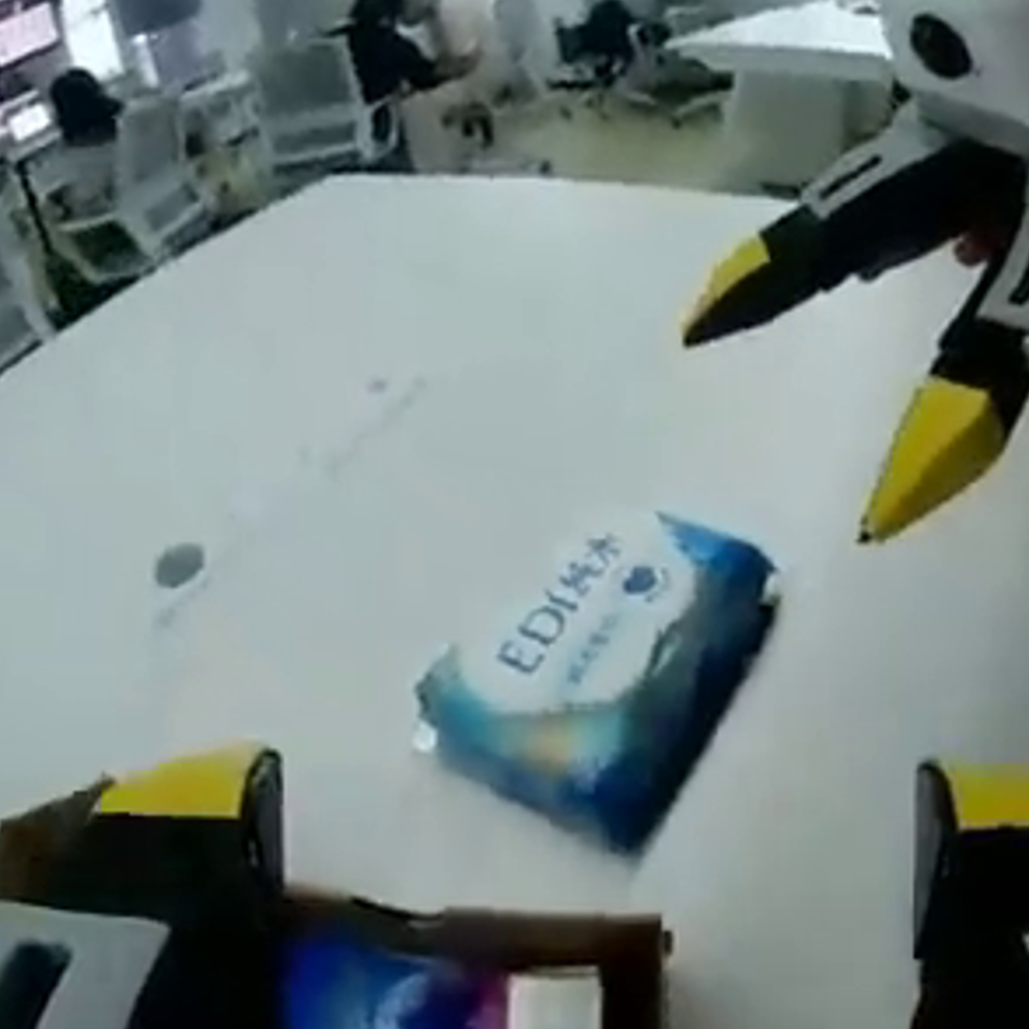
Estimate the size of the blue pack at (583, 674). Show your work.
True size ~ 13.6 cm
Opposite edges: (516, 798), (671, 516)
Size in the image = sqrt((671 - 516)**2 + (798 - 516)**2) = 322 px
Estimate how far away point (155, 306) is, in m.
0.80
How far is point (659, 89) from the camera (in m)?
4.30
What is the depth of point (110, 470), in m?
0.53
